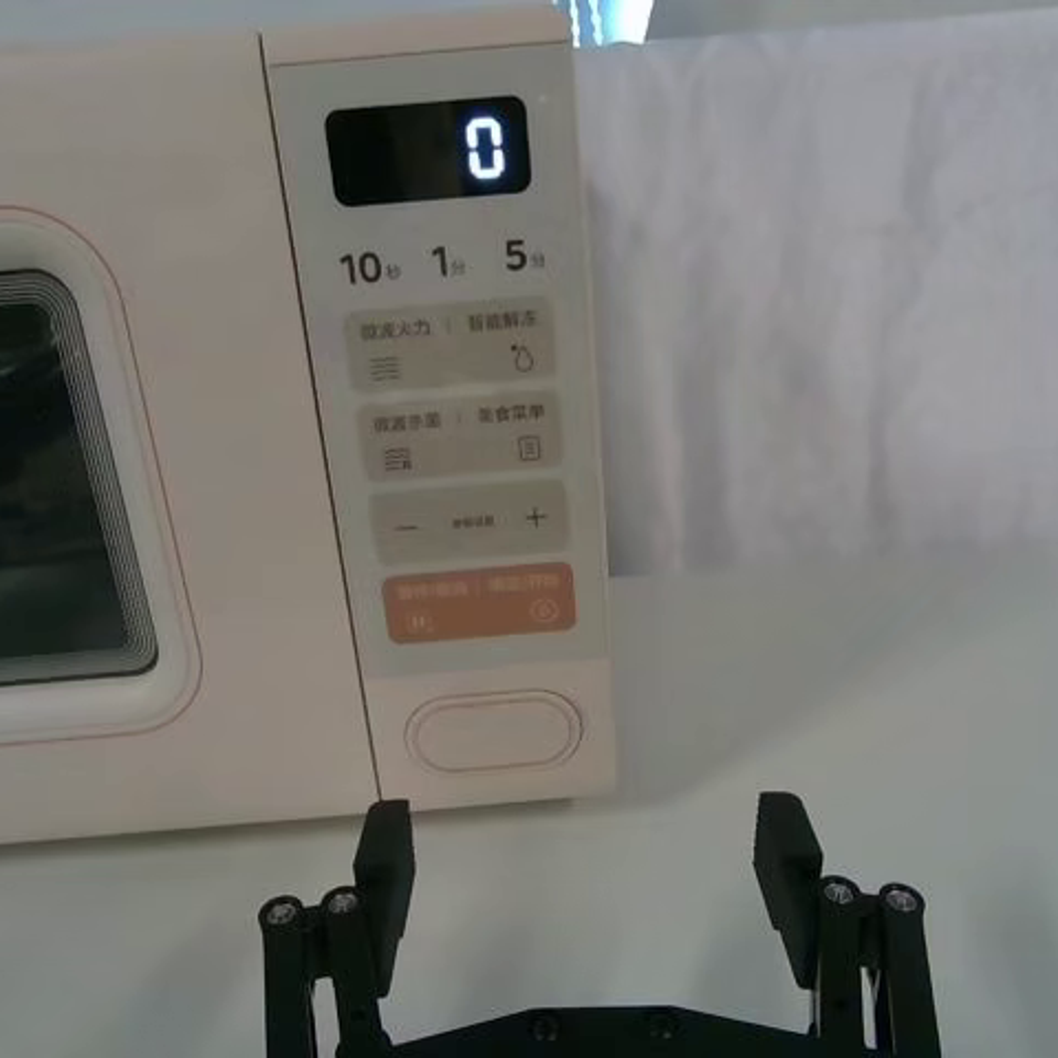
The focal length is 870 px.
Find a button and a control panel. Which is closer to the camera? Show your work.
Button: at (492, 730), depth: about 28.2 cm
Control panel: at (448, 419), depth: about 24.9 cm
Comparison: 24.9 < 28.2
Answer: control panel
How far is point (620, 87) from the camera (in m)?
0.501
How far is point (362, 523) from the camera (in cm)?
25.8
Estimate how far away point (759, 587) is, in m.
0.484
